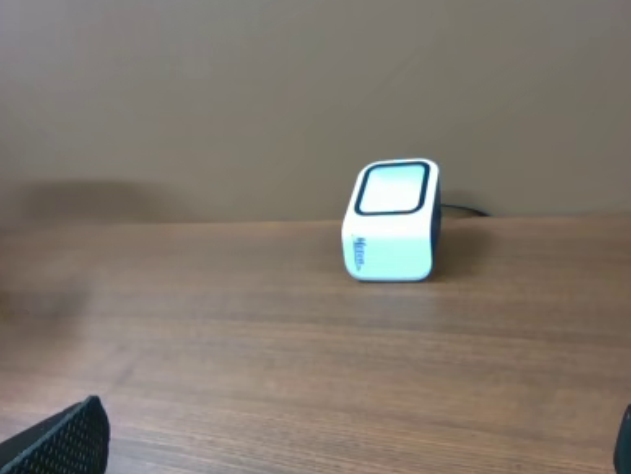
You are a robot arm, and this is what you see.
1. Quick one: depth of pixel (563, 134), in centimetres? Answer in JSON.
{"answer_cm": 54.4}
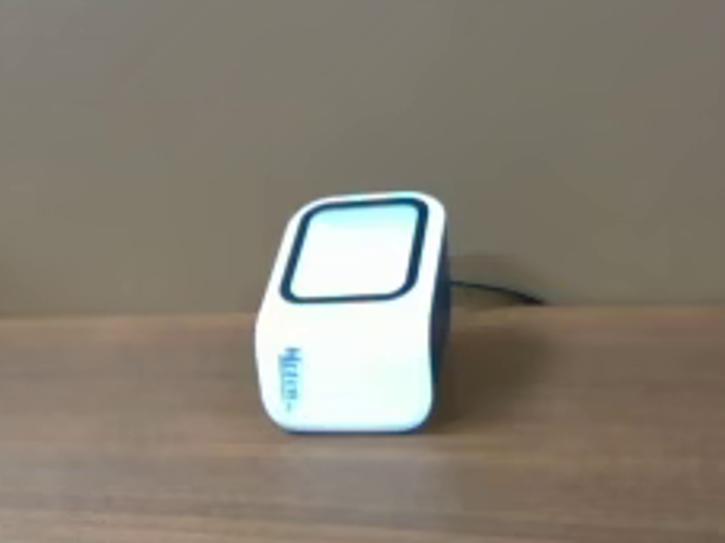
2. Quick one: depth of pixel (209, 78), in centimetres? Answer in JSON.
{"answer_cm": 64.0}
